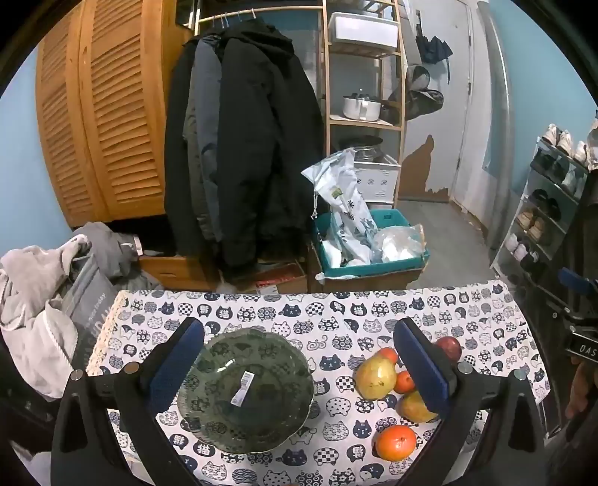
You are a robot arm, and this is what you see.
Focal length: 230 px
So how far away from us is the yellow mango seen at [375, 377] in this picture? Answer in a sentence. -> It's 313 mm away.
How much distance separates the camera from the wooden shelf seen at [365, 124]? Answer in a sentence. -> It's about 712 mm away.
Need to know the nearer one: the teal crate seen at [374, 258] or the cat-print tablecloth seen at [318, 310]. Answer in a sentence. -> The cat-print tablecloth is closer.
Is the surface at [430, 267] nearer the camera than the red apple seen at [449, 347], or is it the reverse? Answer in a sentence. -> Pretty sure it's the red apple seen at [449, 347].
depth check: the surface at [199, 154] beyond the surface at [272, 198]? (Y/N) -> N
